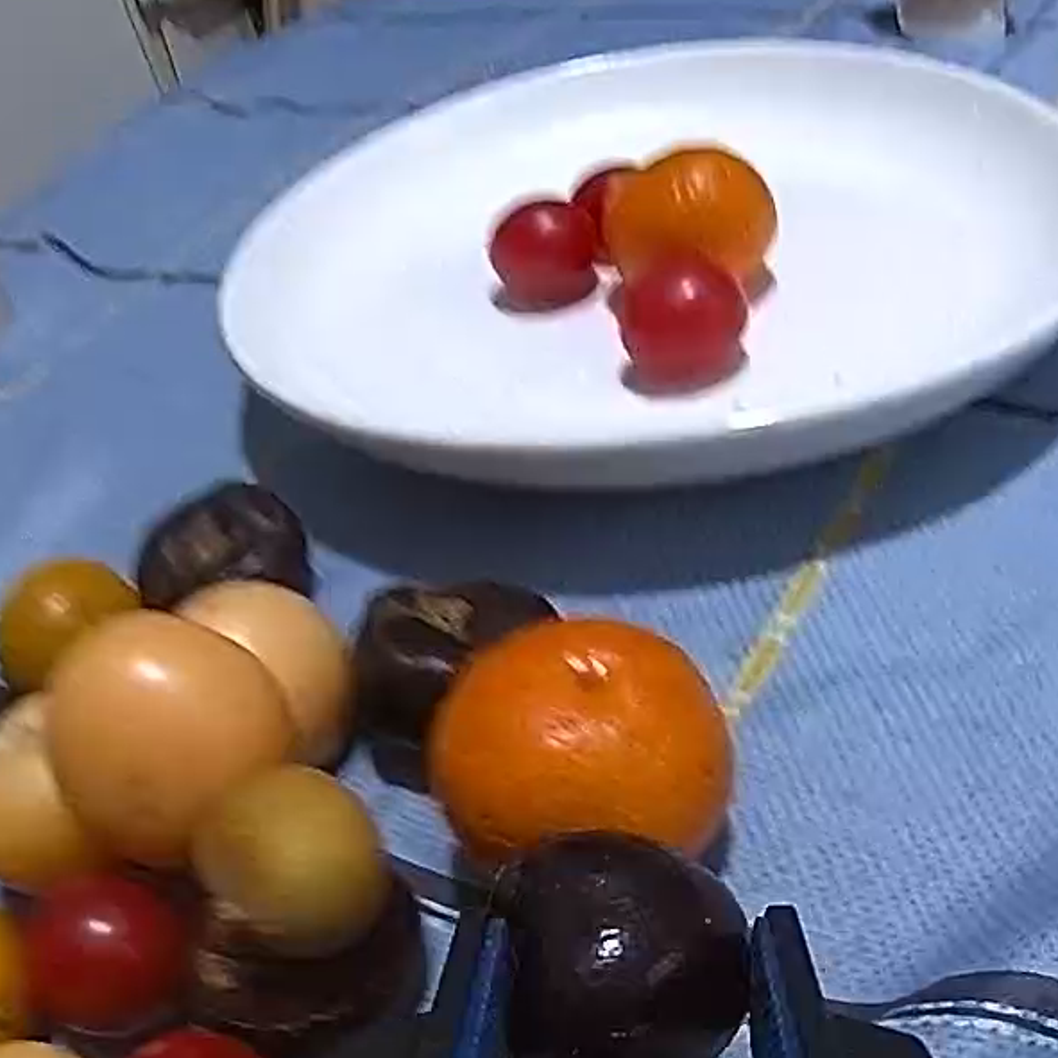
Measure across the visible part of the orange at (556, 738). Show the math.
Physical size ≈ 4.6 cm
Edges: (427, 743), (730, 732)
Apparent size = √((730 − 427)² + (743 − 732)²) = 303 px
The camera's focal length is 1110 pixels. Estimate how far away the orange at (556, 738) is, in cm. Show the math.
Distance from the camera = focal length × physical size / apparent size = 1110 × 4.6 / 303 = 16.9 cm
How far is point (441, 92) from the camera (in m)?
0.49
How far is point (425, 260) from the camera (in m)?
0.34
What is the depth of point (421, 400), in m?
0.28
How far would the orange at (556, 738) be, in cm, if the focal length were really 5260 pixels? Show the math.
Distance from the camera = focal length × physical size / apparent size = 5260 × 4.6 / 303 = 79.9 cm
